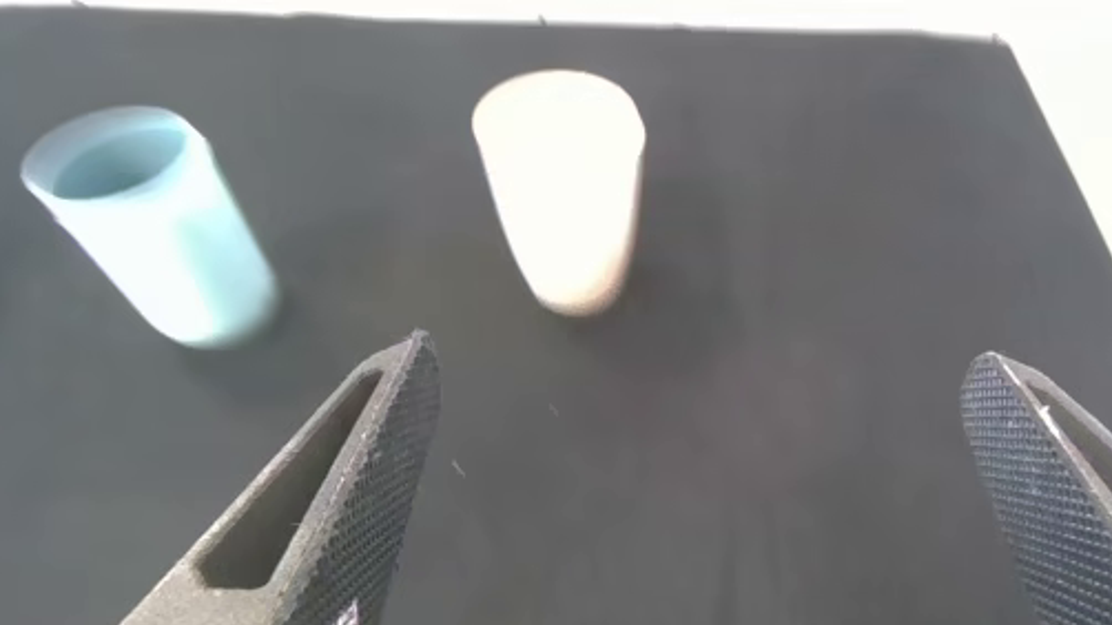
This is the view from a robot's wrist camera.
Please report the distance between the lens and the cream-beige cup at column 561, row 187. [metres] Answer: 0.339 m
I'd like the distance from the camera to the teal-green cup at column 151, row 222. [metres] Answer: 0.329 m
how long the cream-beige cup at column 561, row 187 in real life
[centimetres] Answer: 12.6 cm
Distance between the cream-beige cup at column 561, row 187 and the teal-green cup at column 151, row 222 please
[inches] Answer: 7.5 in
